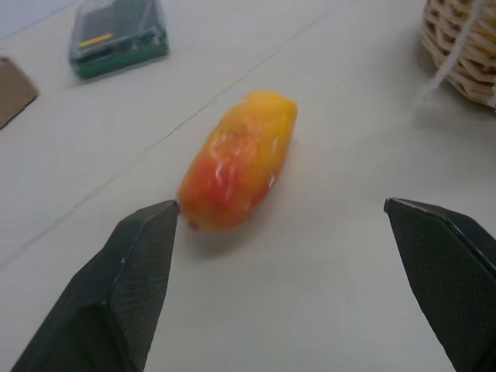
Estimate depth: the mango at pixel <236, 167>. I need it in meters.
About 0.182 m from the camera.
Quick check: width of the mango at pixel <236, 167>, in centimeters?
Somewhere near 5.3 cm.
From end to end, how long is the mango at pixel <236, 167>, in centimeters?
Probably 11.1 cm.
